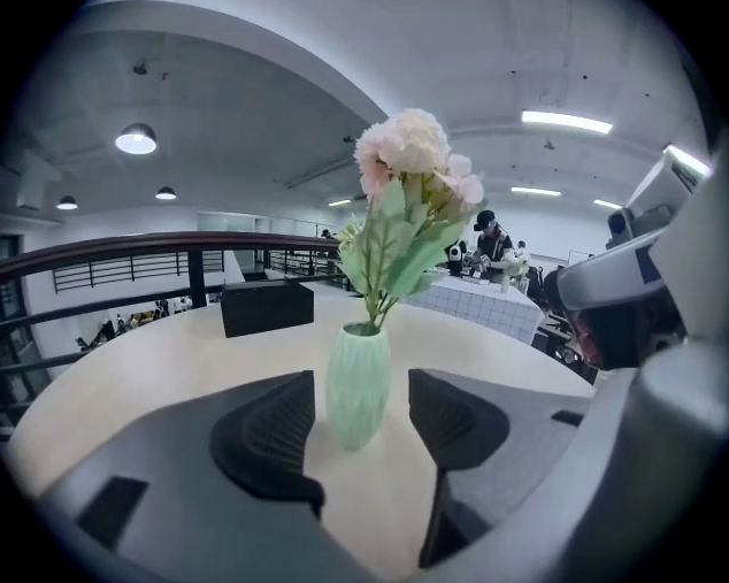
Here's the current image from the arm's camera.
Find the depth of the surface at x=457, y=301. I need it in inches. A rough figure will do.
About 40 in
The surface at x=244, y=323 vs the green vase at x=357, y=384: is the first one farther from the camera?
Yes
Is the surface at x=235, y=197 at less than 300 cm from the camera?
No
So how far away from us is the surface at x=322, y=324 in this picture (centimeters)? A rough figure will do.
About 42 cm
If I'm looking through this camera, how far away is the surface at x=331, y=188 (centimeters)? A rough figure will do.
About 531 cm
